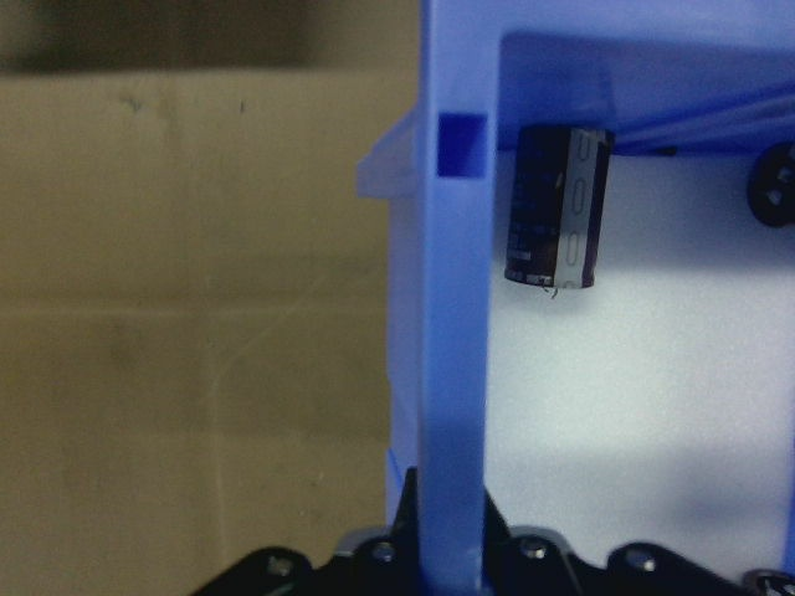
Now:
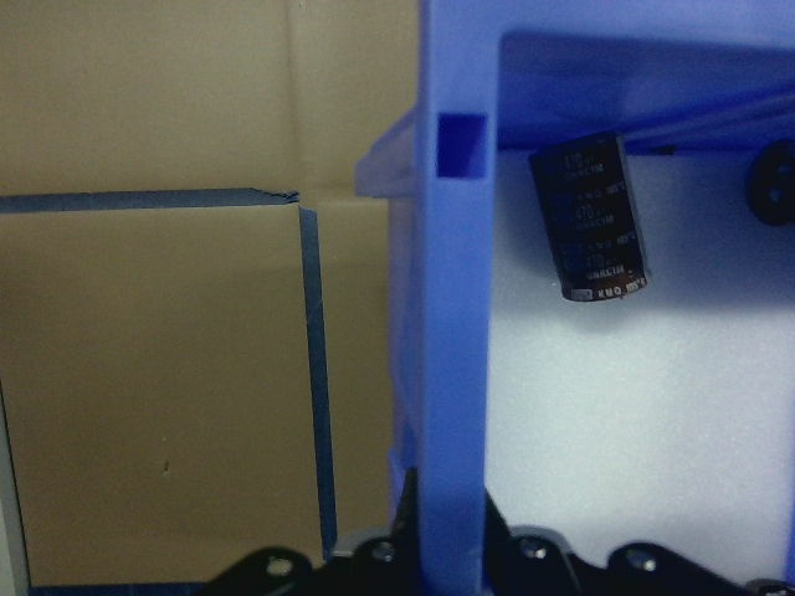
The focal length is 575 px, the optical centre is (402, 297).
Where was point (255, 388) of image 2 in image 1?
out of view
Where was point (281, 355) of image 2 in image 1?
out of view
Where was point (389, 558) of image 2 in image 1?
on the gripper
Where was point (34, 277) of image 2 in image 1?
out of view
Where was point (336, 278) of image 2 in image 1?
out of view
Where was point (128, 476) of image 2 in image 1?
out of view
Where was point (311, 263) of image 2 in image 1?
out of view
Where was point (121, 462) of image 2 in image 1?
out of view
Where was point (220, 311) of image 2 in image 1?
out of view
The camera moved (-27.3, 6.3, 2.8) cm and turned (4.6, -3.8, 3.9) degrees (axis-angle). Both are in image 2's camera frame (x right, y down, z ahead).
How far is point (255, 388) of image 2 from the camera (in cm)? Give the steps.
Match in image 1: out of view, so can't triangulate
Estimated depth ≈ 34.2 cm
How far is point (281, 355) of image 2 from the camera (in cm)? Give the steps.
Match in image 1: out of view, so can't triangulate
Estimated depth ≈ 33.9 cm
